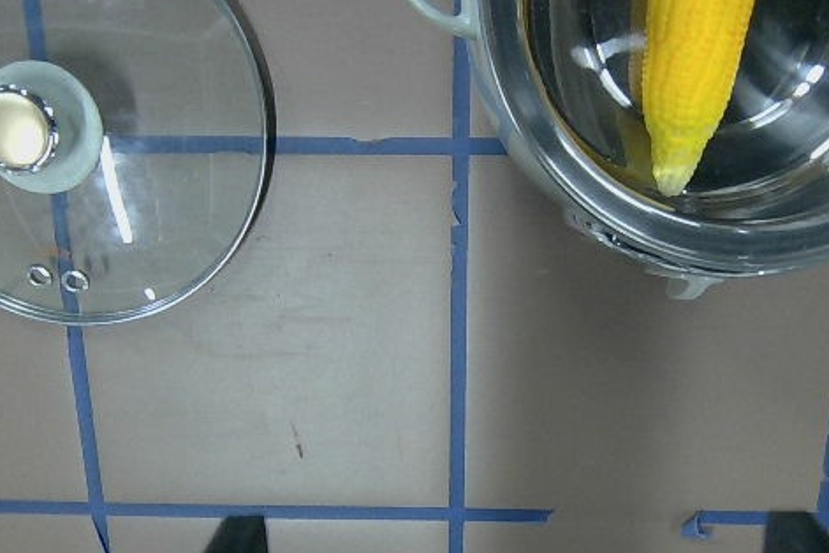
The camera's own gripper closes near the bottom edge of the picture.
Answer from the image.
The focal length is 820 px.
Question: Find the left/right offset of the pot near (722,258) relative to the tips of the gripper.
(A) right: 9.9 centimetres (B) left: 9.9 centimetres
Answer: A

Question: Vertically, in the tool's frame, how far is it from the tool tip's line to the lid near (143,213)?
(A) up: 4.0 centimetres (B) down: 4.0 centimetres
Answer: A

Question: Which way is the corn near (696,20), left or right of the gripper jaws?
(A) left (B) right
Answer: B

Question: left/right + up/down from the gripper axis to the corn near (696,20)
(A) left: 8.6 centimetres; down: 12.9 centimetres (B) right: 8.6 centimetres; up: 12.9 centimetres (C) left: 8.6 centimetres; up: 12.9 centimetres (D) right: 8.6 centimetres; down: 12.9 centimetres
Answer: B

